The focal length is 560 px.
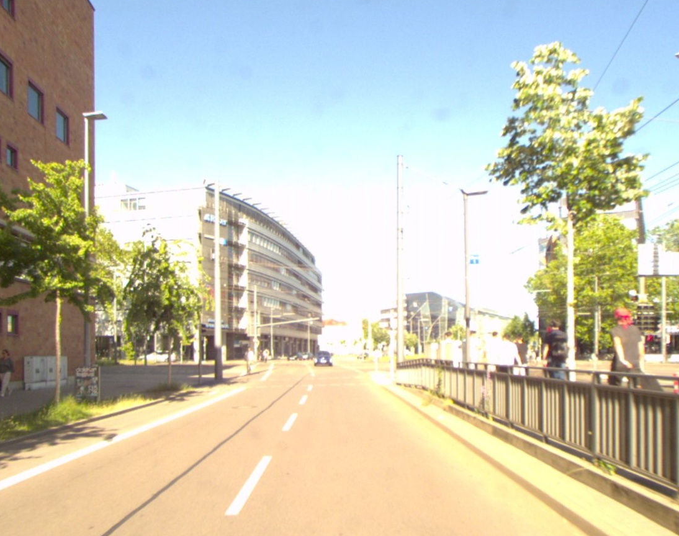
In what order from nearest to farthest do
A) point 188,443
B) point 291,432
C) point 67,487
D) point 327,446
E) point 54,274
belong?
point 67,487, point 327,446, point 188,443, point 291,432, point 54,274

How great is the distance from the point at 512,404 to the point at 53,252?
11.8m

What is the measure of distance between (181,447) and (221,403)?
913cm

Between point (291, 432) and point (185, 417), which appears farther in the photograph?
point (185, 417)

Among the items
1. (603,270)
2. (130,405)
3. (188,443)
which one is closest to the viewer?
(188,443)

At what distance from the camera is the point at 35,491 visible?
6.86m

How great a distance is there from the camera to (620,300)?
2983 inches

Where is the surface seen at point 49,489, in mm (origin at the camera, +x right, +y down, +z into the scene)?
(-3740, 2855, 6907)

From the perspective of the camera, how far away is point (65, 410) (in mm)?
13616

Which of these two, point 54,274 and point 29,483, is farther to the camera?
point 54,274

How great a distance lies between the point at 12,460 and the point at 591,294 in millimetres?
77621

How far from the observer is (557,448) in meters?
6.33

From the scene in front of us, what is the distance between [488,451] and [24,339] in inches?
827

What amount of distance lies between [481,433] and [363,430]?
9.25 feet

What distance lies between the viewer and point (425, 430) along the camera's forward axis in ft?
36.7

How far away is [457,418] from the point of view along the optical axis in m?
11.2

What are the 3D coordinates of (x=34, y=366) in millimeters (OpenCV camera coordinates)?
(-12420, 4071, 22611)

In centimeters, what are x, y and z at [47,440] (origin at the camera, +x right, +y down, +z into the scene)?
(-606, 359, 1128)

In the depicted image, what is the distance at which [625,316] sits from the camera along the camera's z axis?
77.3 metres

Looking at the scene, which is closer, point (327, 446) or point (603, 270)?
point (327, 446)

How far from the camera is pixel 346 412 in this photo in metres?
14.8

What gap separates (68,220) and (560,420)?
12454 mm

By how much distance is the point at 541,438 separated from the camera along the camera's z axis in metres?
6.91
